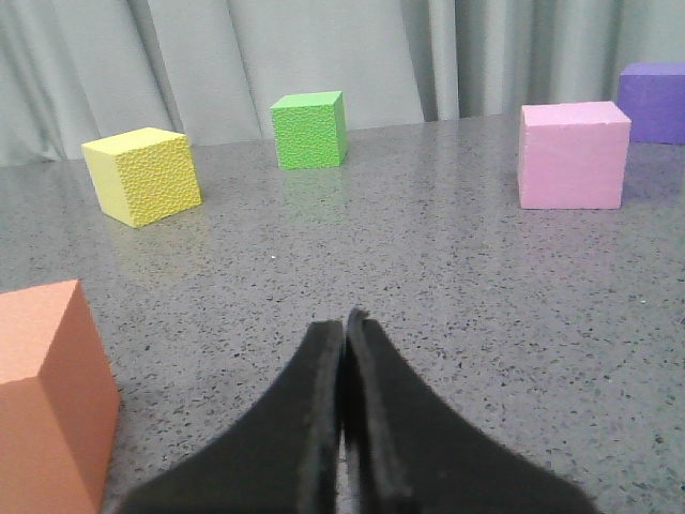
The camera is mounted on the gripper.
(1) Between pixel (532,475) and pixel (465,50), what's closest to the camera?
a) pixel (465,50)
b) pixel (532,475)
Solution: b
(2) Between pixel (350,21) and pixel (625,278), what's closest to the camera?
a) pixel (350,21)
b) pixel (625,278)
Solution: b
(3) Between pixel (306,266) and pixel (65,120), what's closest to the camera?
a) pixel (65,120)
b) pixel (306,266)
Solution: b
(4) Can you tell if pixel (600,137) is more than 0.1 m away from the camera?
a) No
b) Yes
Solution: b
